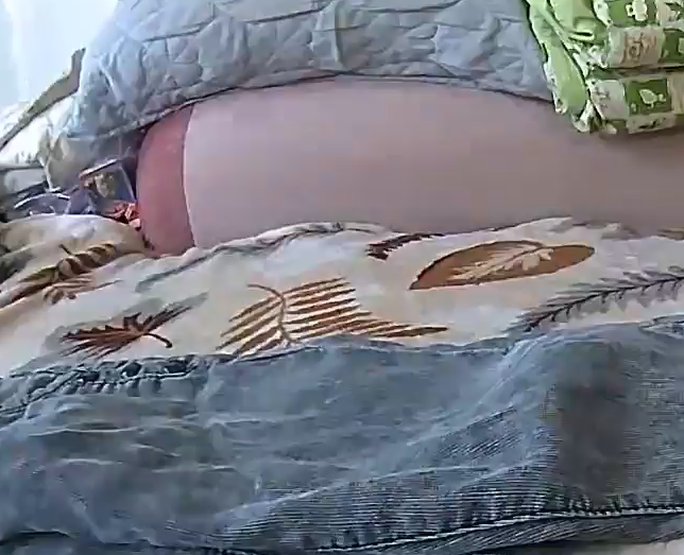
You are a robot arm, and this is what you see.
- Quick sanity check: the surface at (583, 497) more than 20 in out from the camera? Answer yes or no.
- No.
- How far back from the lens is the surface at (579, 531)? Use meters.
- ~0.214 m.
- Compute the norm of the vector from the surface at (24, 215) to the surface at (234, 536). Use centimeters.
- ~76.1 cm.
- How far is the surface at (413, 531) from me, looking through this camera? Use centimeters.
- ~22.6 cm.
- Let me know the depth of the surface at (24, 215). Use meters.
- ~0.854 m.
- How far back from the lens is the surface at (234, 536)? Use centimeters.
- ~24.2 cm.
